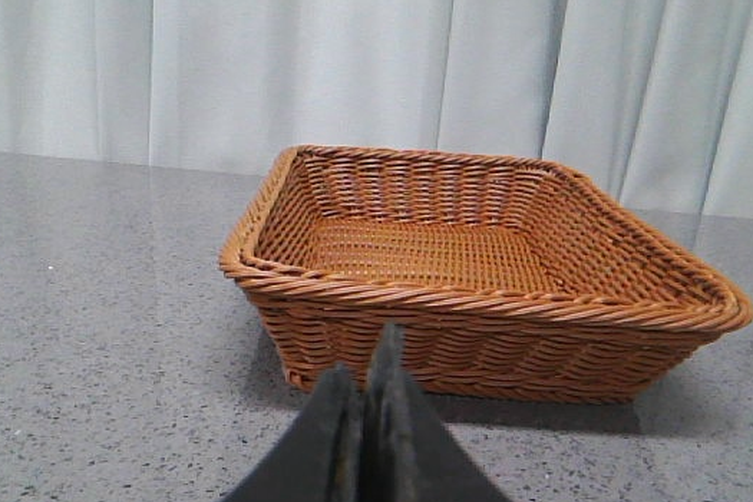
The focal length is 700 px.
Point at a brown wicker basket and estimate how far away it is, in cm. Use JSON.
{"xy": [486, 306], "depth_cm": 29.1}
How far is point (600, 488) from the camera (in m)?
0.287
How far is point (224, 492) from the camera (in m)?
0.265
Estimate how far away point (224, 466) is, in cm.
27.9
